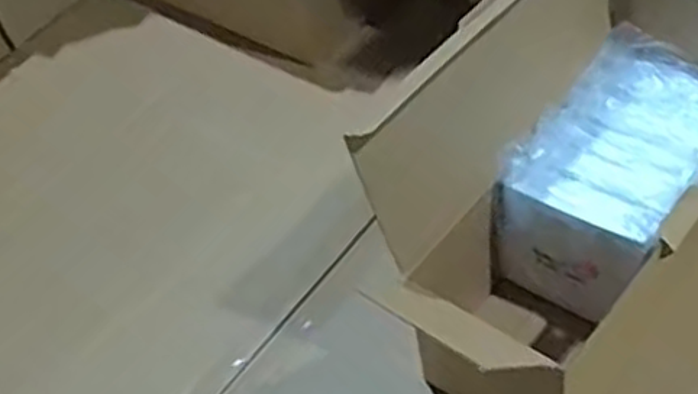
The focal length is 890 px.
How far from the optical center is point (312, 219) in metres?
0.594

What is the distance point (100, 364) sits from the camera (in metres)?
0.559

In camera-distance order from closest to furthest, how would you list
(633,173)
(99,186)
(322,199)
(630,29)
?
(633,173) → (630,29) → (322,199) → (99,186)

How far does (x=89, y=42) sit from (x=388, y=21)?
247 mm

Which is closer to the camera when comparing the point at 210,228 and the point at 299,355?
the point at 299,355

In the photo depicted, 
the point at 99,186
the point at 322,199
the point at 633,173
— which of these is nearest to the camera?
the point at 633,173

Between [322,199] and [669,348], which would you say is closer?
[669,348]

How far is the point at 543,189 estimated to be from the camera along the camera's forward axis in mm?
461

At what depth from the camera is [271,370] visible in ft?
1.722

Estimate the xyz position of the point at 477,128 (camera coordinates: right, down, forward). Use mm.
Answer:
(67, -36, 459)

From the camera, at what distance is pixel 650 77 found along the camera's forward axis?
0.492 metres

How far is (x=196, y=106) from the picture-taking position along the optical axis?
705mm

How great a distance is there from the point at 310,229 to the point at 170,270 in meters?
0.096

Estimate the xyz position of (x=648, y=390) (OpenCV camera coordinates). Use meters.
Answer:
(0.162, 0.105, 0.475)

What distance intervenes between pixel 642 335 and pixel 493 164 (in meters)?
0.132

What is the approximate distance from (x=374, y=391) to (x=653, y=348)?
15.7 centimetres

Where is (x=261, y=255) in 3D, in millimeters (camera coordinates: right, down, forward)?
(-55, 37, 582)

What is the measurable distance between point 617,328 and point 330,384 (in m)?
0.164

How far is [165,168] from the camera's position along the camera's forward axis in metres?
0.674

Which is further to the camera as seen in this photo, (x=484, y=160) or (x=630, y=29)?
(x=630, y=29)

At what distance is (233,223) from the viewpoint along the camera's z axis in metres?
0.613

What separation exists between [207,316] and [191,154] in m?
0.158

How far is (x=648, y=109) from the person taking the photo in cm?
48.3
